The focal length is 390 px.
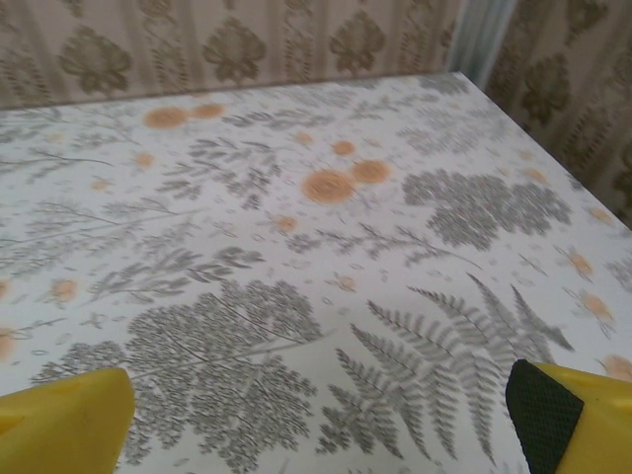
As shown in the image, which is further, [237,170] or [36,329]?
[237,170]

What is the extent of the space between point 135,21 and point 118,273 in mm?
271

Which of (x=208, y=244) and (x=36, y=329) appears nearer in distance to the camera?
(x=36, y=329)

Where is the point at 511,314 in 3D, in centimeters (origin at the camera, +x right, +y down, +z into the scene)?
(11.8, 4.8, 23.5)

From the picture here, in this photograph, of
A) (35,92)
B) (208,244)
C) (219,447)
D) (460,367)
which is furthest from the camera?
(35,92)

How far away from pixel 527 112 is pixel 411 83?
13.1cm

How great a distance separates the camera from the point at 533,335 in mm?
226

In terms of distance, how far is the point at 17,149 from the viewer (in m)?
0.327

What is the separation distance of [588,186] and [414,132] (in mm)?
168

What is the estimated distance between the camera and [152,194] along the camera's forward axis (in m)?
0.297

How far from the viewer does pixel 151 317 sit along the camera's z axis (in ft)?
0.738

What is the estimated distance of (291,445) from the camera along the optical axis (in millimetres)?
182

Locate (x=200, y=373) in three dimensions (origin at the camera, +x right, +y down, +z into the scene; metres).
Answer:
(-0.063, 0.073, 0.204)

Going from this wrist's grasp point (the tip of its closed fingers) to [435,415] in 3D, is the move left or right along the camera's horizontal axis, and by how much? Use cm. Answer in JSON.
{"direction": "right", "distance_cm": 5.8}

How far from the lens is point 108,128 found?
35.2cm

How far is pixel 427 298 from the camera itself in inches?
9.50

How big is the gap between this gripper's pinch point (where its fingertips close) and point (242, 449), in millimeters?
114

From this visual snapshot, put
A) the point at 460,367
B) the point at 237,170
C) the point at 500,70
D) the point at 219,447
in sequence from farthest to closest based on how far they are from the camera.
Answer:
1. the point at 500,70
2. the point at 237,170
3. the point at 460,367
4. the point at 219,447

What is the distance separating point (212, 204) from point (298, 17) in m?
0.248

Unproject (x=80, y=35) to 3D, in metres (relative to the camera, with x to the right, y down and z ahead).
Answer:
(-0.231, -0.195, 0.369)

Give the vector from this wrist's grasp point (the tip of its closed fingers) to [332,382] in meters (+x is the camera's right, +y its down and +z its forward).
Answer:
(0.006, 0.041, 0.110)

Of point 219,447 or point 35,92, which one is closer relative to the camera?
point 219,447

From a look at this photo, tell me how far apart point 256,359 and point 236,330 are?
22 millimetres

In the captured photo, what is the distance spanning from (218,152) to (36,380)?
21.1 centimetres

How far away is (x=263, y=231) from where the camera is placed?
10.82 inches

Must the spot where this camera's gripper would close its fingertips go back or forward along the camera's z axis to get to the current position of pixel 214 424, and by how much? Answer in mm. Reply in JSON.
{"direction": "forward", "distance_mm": 94}

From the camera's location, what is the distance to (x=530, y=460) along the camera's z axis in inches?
3.39
